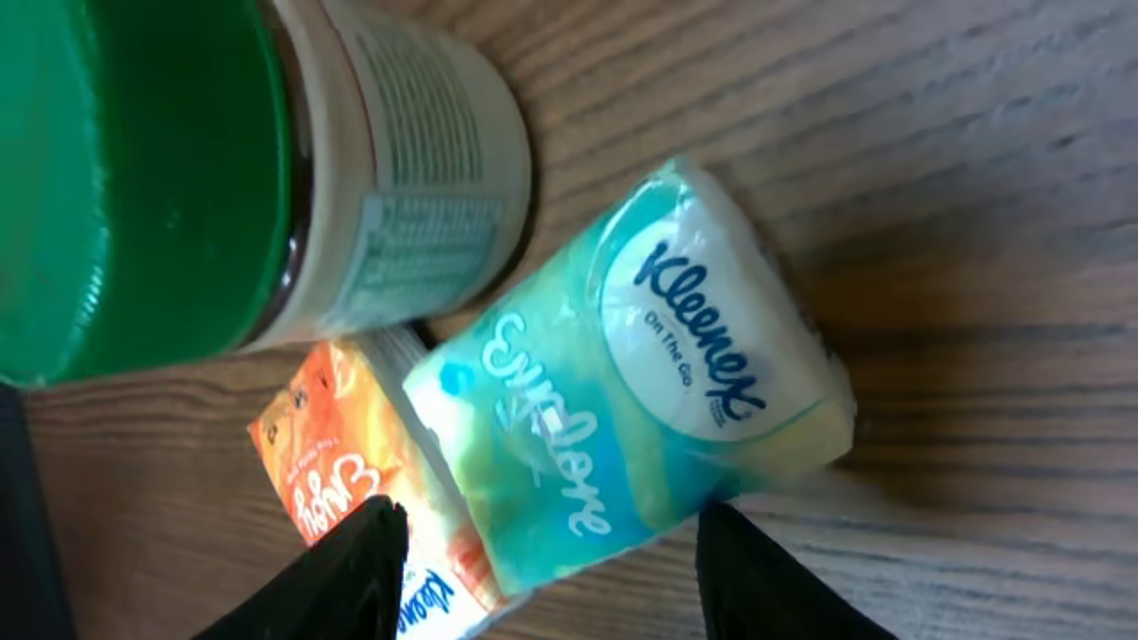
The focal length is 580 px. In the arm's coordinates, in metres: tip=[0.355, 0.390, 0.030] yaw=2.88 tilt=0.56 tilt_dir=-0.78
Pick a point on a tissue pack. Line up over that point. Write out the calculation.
Tissue pack: pixel (623, 381)
Spot straight below the gripper: (581, 511)
Error right in the image ≈ 0.007 m
Error up in the image ≈ 0.025 m
Image right, in the arm's axes = (cos(yaw), sin(yaw)) = (cos(2.88), sin(2.88)) = (-0.966, 0.259)
Image up, in the arm's axes = (-sin(yaw), cos(yaw)) = (-0.259, -0.966)
Move = error right × image right + error up × image up = 0.007 × (-0.966, 0.259) + 0.025 × (-0.259, -0.966) = (-0.013, -0.022) m
New position = tip + move = (0.355, 0.390) + (-0.013, -0.022) = (0.342, 0.368) m
Length of the move = √((-0.013)² + (-0.022)²) = 0.026 m
Lined up before moving (within 0.02 m)? 0.026 ≥ 0.02, so no
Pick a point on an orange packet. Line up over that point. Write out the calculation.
Orange packet: pixel (329, 470)
Spot straight below the gripper: (581, 511)
Error right in the image ≈ -0.064 m
Error up in the image ≈ -0.006 m (as if seen from straight overhead; perspective puts the point's pixel above the landing spot)
Image right, in the arm's axes = (cos(yaw), sin(yaw)) = (cos(2.88), sin(2.88)) = (-0.966, 0.259)
Image up, in the arm's axes = (-sin(yaw), cos(yaw)) = (-0.259, -0.966)
Move = error right × image right + error up × image up = -0.064 × (-0.966, 0.259) + (-0.006) × (-0.259, -0.966) = (0.063, -0.011) m
New position = tip + move = (0.355, 0.390) + (0.063, -0.011) = (0.418, 0.379) m
Length of the move = √(0.063² + (-0.011)²) = 0.064 m
Lined up before moving (within 0.02 m)? 0.064 ≥ 0.02, so no
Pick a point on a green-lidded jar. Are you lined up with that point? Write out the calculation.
Green-lidded jar: pixel (162, 178)
Spot straight below the gripper: (581, 511)
Error right in the image ≈ -0.028 m
Error up in the image ≈ 0.055 m
Image right, in the arm's axes = (cos(yaw), sin(yaw)) = (cos(2.88), sin(2.88)) = (-0.966, 0.259)
Image up, in the arm's axes = (-sin(yaw), cos(yaw)) = (-0.259, -0.966)
Move = error right × image right + error up × image up = -0.028 × (-0.966, 0.259) + 0.055 × (-0.259, -0.966) = (0.013, -0.060) m
New position = tip + move = (0.355, 0.390) + (0.013, -0.060) = (0.368, 0.330) m
Length of the move = √(0.013² + (-0.060)²) = 0.061 m
Lined up (within 0.02 m)? 0.061 ≥ 0.02, so no
